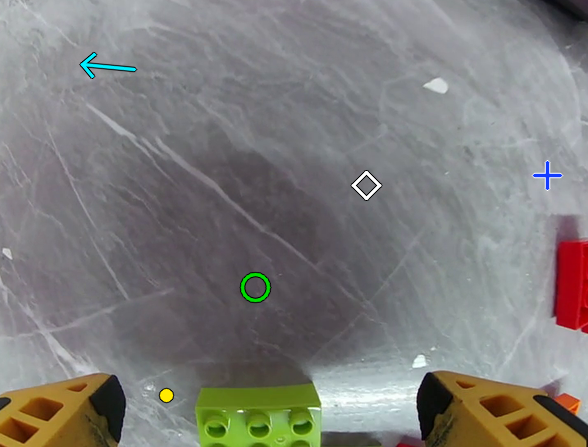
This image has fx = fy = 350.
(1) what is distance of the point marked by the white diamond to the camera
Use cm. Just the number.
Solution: 13.8
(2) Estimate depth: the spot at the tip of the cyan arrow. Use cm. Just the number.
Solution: 12.4
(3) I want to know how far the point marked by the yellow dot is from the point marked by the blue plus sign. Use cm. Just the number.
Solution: 22.7
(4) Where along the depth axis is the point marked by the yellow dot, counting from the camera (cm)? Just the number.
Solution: 12.7
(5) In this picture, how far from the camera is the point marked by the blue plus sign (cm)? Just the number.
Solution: 15.2
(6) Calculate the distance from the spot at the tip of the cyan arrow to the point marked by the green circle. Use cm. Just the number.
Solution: 13.1
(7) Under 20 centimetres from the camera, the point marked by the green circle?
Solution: yep
